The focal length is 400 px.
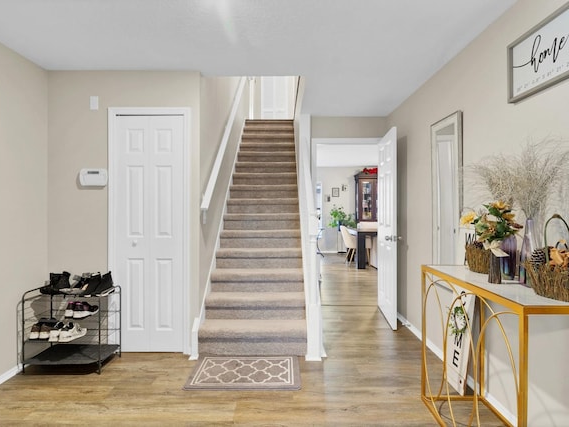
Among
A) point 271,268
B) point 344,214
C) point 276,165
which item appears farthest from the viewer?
point 344,214

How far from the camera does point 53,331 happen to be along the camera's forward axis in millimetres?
2944

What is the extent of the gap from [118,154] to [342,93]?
218 centimetres

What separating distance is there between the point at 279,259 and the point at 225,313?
88cm

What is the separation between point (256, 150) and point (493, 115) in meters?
3.95

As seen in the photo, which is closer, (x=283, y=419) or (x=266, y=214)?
(x=283, y=419)

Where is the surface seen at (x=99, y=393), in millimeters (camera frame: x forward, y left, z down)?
(2616, 1229, 1195)

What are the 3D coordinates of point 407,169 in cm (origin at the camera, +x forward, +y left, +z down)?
(420, -130, -47)

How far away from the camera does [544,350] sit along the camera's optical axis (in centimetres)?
195

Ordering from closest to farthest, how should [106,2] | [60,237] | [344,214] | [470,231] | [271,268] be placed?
[106,2] → [470,231] → [60,237] → [271,268] → [344,214]

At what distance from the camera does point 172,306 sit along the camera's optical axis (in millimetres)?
3322

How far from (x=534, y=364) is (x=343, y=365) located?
1.38m

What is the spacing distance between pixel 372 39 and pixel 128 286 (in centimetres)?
270

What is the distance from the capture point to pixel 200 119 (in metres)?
3.36

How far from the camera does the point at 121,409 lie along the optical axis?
240 centimetres

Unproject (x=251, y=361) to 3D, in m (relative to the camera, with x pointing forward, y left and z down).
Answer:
(3.11, 0.26, 1.17)

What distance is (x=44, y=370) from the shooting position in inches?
118

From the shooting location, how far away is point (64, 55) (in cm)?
299

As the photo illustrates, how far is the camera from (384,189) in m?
4.46

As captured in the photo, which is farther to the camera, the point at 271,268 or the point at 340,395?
the point at 271,268

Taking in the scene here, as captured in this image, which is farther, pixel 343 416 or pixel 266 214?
pixel 266 214

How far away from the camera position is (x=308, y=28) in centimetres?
255

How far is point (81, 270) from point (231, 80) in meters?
3.28
